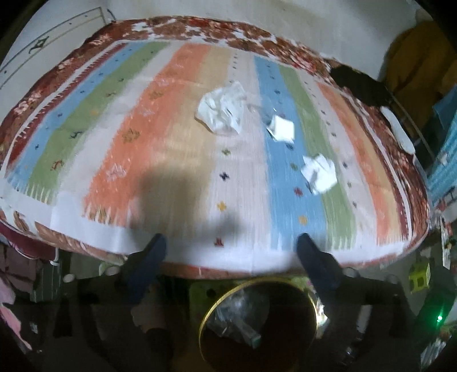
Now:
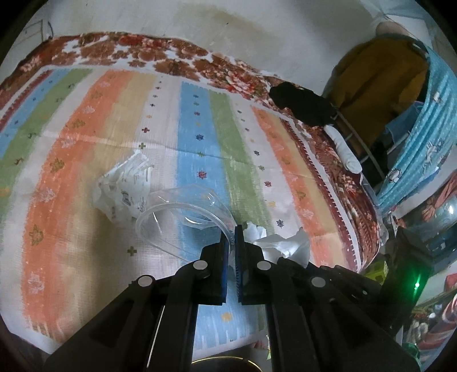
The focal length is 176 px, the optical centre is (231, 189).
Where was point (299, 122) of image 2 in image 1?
[357, 100]
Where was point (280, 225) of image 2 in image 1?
[345, 166]
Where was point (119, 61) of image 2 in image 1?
[193, 37]
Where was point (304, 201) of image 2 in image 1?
[364, 157]
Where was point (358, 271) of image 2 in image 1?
[408, 239]
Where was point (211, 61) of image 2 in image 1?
[276, 42]
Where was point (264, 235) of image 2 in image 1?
[333, 167]
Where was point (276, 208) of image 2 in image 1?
[341, 153]
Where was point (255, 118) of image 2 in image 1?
[319, 90]
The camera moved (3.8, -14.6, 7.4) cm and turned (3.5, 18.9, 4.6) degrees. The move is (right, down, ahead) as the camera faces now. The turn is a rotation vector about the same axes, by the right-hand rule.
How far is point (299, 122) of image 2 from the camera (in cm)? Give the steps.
In image 1: (357, 100)
Lens distortion: too large to triangulate
Estimated depth ≈ 95.6 cm
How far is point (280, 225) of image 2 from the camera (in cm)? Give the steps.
In image 1: (345, 166)
Lens distortion: too large to triangulate
Estimated depth ≈ 42.4 cm
